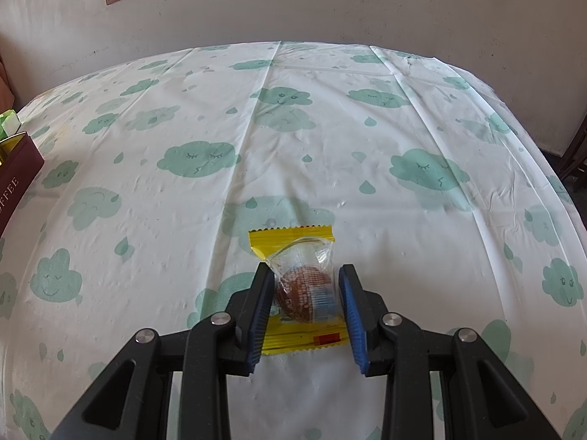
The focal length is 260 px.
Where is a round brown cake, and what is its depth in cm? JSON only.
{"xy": [293, 293], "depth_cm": 9.7}
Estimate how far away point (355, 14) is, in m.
0.83
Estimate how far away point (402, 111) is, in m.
0.25
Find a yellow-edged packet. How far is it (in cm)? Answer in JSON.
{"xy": [284, 336], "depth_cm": 9.5}
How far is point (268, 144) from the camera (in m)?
0.20
